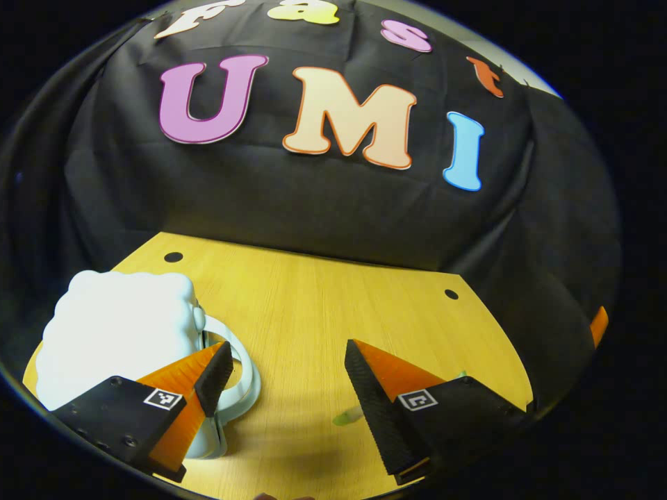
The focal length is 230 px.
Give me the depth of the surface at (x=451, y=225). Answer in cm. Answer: ~63.6 centimeters.
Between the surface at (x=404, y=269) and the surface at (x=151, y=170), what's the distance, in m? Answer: ~0.870 meters.
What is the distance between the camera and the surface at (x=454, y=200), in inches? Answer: ~23.5 inches.
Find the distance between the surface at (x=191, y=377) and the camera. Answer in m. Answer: ~0.079 meters.
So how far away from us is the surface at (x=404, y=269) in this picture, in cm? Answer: ~74.0 centimeters.
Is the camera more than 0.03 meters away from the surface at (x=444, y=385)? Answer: Yes.
